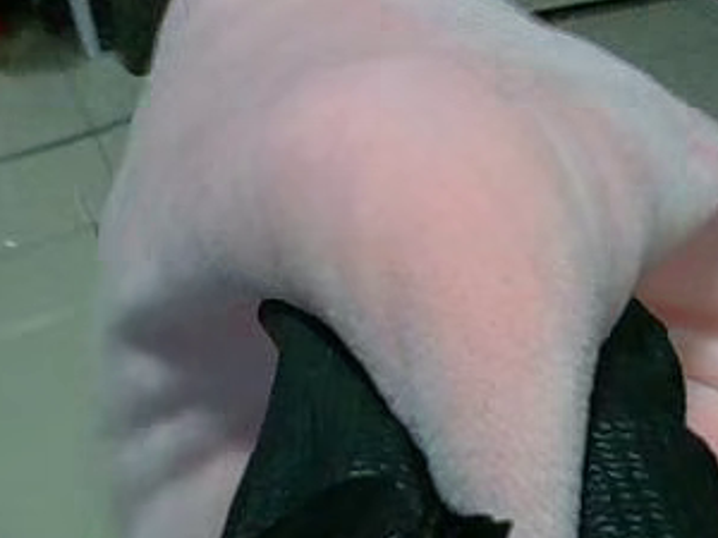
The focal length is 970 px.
[request] How much greater is the camera distance to the surface at (266, 51) than to the surface at (573, 297)?
[reply] 5.4 cm
[request] Find the distance between the surface at (549, 127) and the camera.
[reply] 7.4 cm
[request] i need the depth for the pillow at (405, 175)
[reply] 7.0 cm
[request] What is the depth value of the surface at (441, 104)?
[reply] 7.5 cm
[request] Measure how far the pillow at (405, 175) and the surface at (525, 168) are from each other.
[reply] 0.9 cm
[request] Where along the depth axis is the surface at (525, 168), counting from the camera?
[reply] 6.9 cm
